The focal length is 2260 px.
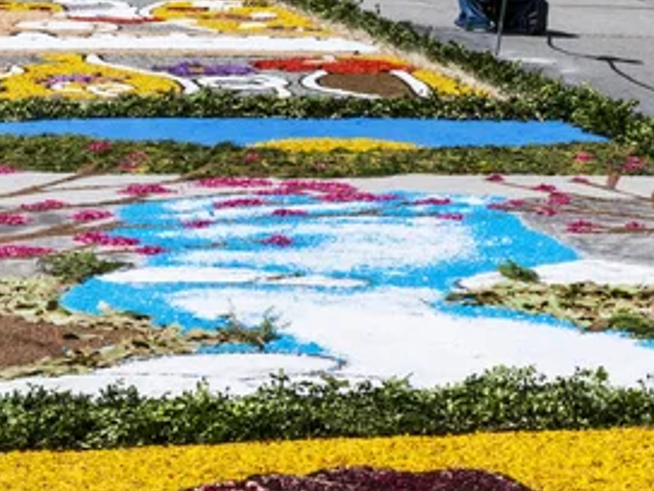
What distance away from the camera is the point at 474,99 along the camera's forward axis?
1061cm

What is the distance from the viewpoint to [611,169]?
28.9 ft

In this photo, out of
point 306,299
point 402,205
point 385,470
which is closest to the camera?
point 385,470

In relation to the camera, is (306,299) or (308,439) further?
(306,299)

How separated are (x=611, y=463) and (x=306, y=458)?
0.65 meters

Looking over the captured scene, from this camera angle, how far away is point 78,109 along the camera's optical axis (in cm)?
1011

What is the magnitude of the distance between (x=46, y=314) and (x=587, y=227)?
2164 millimetres

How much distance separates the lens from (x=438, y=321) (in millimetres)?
6208

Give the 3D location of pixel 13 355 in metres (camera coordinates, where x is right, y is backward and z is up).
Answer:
(-0.79, -5.72, -0.28)

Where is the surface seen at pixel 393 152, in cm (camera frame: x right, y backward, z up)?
(27, -917, 38)

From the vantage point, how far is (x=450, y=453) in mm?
4827

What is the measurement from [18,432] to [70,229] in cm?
252

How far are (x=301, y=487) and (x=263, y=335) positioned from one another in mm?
1459

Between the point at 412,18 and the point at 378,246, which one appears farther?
the point at 412,18

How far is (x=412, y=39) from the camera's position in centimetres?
1268

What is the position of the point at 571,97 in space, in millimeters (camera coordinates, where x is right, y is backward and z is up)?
(1140, -10544, 692)

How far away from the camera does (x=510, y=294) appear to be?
6.53 metres

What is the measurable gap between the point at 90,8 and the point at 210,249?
7.85 m

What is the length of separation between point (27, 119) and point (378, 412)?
203 inches

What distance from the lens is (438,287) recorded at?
6616 millimetres

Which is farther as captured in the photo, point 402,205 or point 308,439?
point 402,205

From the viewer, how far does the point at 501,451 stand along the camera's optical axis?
15.9 feet

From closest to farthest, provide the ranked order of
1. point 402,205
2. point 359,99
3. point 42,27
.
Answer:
point 402,205 → point 359,99 → point 42,27
